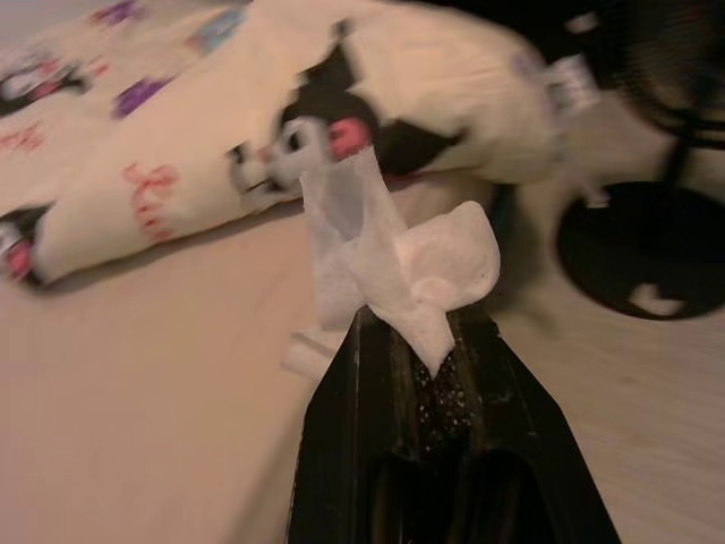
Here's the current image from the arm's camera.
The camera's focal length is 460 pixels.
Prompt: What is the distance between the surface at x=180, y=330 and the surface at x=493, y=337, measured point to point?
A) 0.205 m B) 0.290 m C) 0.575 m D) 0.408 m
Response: D) 0.408 m

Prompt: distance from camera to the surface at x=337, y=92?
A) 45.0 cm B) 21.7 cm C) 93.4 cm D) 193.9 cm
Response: A) 45.0 cm

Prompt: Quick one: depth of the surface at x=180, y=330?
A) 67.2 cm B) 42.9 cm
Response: B) 42.9 cm

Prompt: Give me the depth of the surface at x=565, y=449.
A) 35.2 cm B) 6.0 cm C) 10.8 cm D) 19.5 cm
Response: B) 6.0 cm

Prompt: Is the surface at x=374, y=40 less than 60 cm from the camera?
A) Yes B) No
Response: A) Yes

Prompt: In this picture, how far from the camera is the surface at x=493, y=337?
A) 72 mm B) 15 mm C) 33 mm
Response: A) 72 mm

